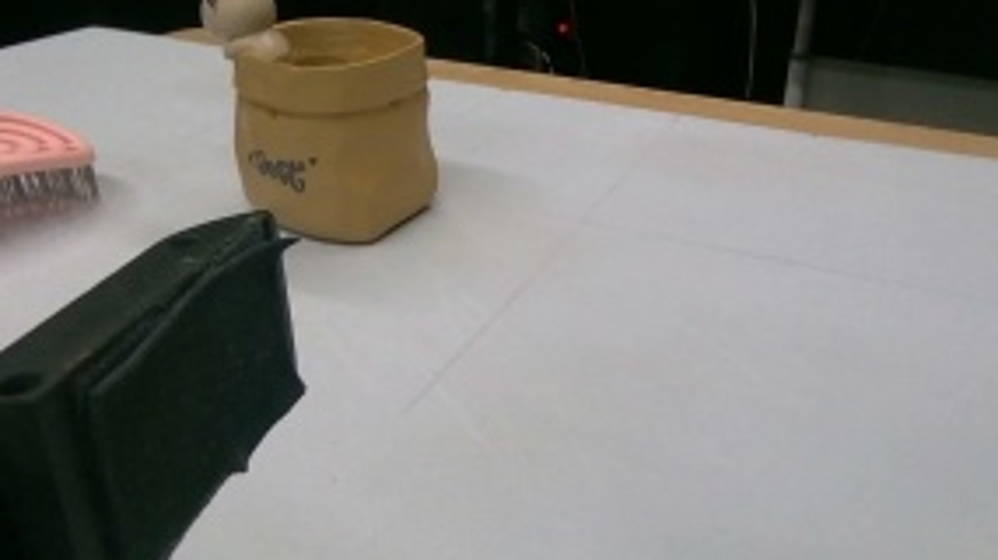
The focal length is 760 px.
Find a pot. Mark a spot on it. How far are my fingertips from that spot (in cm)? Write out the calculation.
Where the fingertips would meet: at (657, 260), depth: about 11.2 cm
Pot: at (334, 124), depth: about 29.2 cm
Forward = object depth - fingertip depth = 29.2 - 11.2 = 18.0 cm
Right of the fingertips: about -11.0 cm
Down from the fingertips: about -4.2 cm
Straight-line distance = sqrt(forward^2 + right^2 + down^2) = sqrt(18.0^2 + (-11.0)^2 + (-4.2)^2) = 21.5 cm
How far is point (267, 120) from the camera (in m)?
0.297
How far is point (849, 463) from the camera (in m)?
0.213
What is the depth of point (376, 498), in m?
0.200
